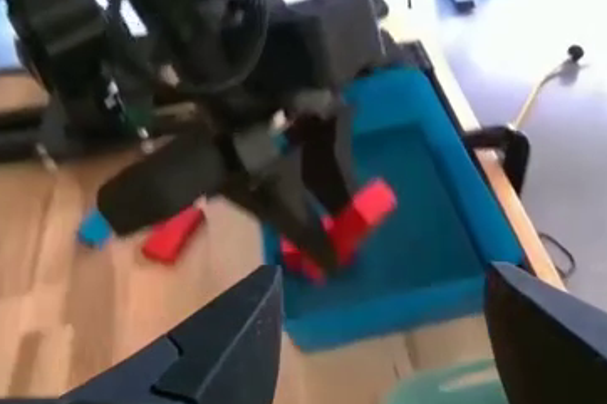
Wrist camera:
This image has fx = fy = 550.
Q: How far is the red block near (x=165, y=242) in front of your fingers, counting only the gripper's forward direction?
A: about 13.9 inches
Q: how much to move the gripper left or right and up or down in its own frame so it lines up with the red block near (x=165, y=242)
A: left: 6.6 inches / down: 6.3 inches
